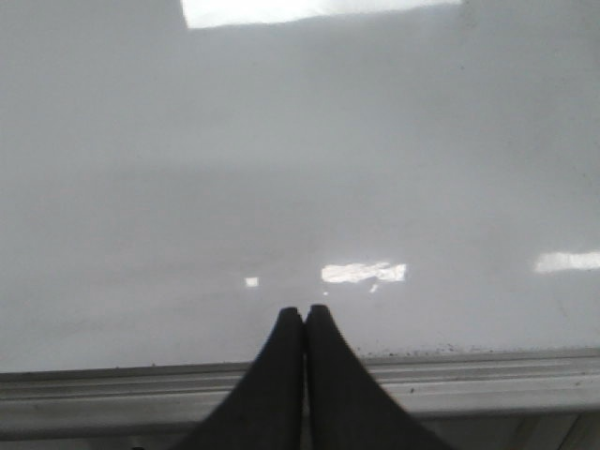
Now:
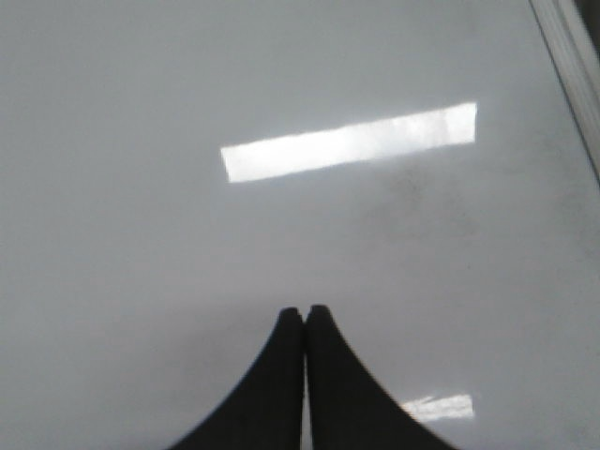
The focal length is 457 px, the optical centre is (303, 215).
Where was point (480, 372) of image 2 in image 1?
[450, 191]
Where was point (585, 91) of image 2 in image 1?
out of view
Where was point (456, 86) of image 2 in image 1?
out of view
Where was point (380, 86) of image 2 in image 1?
out of view
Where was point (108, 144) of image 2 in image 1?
out of view
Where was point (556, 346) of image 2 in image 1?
[536, 169]
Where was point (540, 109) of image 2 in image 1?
out of view
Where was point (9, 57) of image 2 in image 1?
out of view
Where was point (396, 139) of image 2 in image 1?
out of view
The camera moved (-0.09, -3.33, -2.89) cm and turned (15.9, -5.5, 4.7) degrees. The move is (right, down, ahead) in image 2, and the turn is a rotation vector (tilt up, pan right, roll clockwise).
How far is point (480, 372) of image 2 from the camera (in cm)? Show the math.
In image 1: (450, 191)
Lens distortion: small
Corrected for the turn = (450, 191) rotated by (-15.9, 5.5, -4.7) degrees = (507, 306)
Disparity in y = 306 − 372 = -66 px
Pixels from centre = 306 − 215 = 91 px
Depth = (focal length × move down − pixels from centre × move ahead) / disparity = (457 × (-3.33) − 91 × (-2.89)) / (-66) = (-1521.81 − (-262.99)) / (-66) = -1258.82 / (-66) = 19.1 cm
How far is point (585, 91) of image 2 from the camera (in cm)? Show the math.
In image 1: out of view, so can't triangulate
Estimated depth ≈ 23.4 cm
